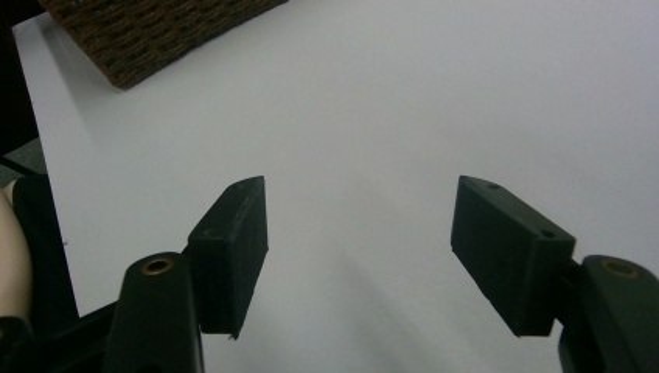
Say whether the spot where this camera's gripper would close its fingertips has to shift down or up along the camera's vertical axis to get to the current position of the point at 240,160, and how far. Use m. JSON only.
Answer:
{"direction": "up", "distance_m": 0.025}

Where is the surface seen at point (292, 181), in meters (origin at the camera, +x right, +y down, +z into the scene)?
(-0.024, -0.003, 0.227)

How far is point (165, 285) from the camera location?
62 millimetres

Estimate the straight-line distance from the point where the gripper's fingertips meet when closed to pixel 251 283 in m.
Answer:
0.043

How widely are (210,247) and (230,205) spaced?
0.056 ft

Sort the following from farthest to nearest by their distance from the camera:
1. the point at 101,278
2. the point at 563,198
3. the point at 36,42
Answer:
1. the point at 36,42
2. the point at 101,278
3. the point at 563,198

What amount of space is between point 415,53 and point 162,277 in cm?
26.4

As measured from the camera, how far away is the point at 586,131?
0.673ft

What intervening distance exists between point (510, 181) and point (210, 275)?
184 mm

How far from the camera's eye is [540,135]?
21.0cm

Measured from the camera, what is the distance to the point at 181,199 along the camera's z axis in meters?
0.236

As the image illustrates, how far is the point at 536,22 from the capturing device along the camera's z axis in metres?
0.267

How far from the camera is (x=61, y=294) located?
0.854 ft

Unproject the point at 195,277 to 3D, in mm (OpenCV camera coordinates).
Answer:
(-28, 19, 71)

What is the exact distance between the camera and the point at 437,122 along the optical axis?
0.231 m

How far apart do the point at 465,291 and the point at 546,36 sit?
0.213 metres

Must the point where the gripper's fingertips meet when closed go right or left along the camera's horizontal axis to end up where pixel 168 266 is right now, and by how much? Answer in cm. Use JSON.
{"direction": "left", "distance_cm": 4.1}

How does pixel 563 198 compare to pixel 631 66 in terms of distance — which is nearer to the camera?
pixel 563 198

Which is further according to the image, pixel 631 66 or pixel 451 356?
pixel 631 66

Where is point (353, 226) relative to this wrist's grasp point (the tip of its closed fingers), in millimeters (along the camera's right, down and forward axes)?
(6, 17, 88)

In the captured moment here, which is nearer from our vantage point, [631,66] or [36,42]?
[631,66]

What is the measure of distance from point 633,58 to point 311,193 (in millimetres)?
237

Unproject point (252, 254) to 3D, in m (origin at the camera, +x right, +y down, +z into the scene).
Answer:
(-0.019, 0.017, 0.086)

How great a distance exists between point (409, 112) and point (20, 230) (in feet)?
1.149

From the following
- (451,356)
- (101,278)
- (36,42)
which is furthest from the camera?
(36,42)

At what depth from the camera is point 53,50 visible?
0.385 metres

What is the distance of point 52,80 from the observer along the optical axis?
35.3cm
